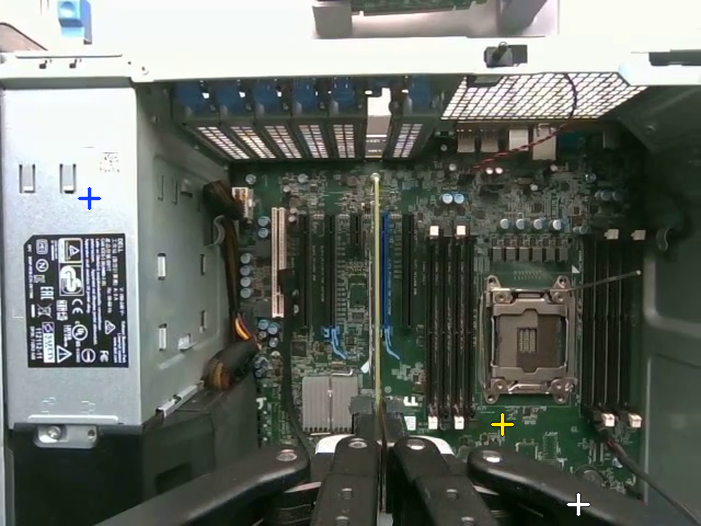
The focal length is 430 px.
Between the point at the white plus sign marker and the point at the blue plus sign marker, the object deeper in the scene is the point at the blue plus sign marker.
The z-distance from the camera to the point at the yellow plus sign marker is 347 mm.
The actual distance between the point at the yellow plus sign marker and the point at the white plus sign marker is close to 286 mm.
